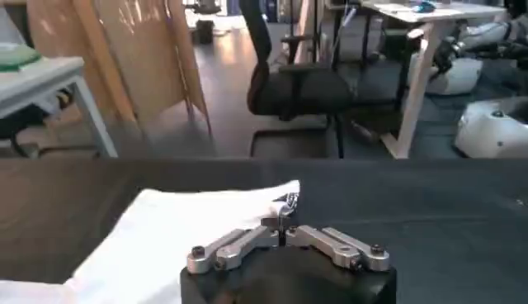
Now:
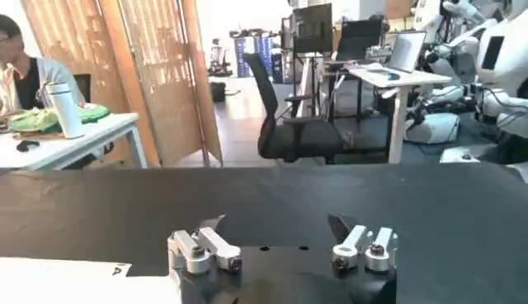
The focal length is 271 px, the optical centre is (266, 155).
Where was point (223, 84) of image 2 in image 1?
[210, 23]
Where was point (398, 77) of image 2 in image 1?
[433, 8]
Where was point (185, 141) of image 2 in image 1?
[163, 91]
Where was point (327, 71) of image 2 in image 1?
[333, 3]
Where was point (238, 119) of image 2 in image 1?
[227, 65]
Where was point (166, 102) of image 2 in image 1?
[136, 43]
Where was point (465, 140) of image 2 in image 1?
[484, 91]
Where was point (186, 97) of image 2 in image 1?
[163, 38]
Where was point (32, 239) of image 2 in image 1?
out of view
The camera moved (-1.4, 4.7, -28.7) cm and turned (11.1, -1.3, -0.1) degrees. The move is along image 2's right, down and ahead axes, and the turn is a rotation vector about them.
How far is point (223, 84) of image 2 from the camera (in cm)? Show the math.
Match in image 1: (210, 23)
Lens distortion: small
Corrected for the turn = (210, 23) rotated by (-11.1, 1.3, 0.1) degrees = (220, 83)
Disparity in x = 220 - 223 = -3 px, too small to triangulate
Depth by eye ≈ 522.9 cm
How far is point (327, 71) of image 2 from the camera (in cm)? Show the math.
Match in image 1: (333, 3)
Lens distortion: small
Corrected for the turn = (333, 3) rotated by (-11.1, 1.3, 0.1) degrees = (334, 65)
Disparity in x = 334 - 327 = 7 px, too small to triangulate
Depth by eye ≈ 240.8 cm
